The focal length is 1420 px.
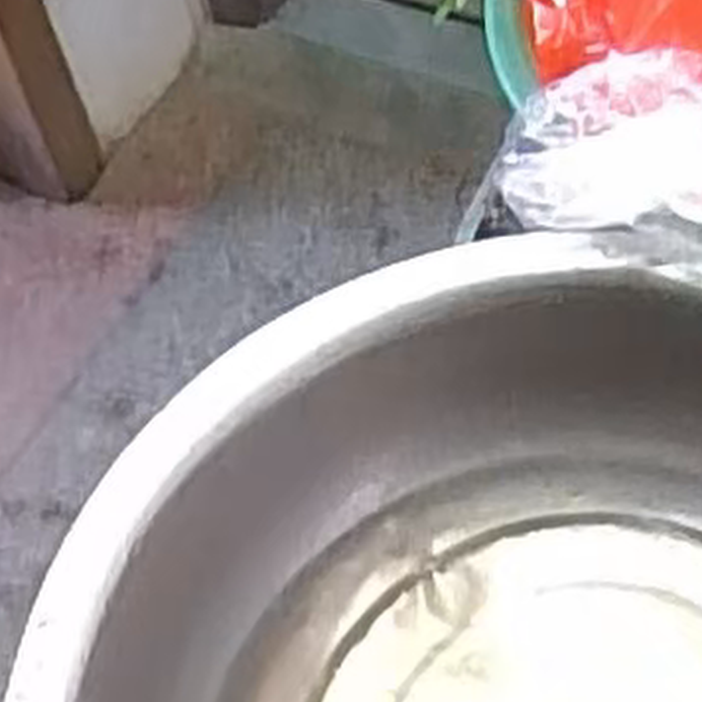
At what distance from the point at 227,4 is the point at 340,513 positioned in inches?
55.31

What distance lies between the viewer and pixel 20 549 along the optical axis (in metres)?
1.35

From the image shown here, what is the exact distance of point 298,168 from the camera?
154.2 cm

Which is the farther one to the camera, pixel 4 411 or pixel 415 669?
pixel 4 411

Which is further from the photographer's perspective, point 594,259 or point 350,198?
point 350,198

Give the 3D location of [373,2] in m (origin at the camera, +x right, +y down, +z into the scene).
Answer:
(0.026, -0.409, 1.648)

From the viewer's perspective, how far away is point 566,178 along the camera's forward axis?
0.63 metres

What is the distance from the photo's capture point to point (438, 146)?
59.05 inches

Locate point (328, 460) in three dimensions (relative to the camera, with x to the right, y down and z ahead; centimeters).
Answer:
(-1.0, 5.1, 68.4)

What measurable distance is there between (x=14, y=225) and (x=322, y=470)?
97.0cm

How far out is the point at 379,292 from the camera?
63.2cm

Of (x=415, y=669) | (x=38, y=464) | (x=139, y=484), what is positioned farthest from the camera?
(x=38, y=464)

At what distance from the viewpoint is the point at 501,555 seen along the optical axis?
2.227 feet

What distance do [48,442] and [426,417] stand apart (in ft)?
2.59

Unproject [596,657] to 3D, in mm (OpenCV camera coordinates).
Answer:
(112, 139, 648)

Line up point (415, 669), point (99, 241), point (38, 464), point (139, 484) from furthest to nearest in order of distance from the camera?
1. point (99, 241)
2. point (38, 464)
3. point (415, 669)
4. point (139, 484)

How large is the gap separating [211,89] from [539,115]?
98.5 centimetres

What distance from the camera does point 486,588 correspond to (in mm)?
671

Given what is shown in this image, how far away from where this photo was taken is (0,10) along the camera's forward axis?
147.4 centimetres

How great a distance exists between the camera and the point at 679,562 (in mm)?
664

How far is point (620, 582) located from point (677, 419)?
82 millimetres

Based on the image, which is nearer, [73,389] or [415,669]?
[415,669]

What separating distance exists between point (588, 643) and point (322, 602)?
12.4cm
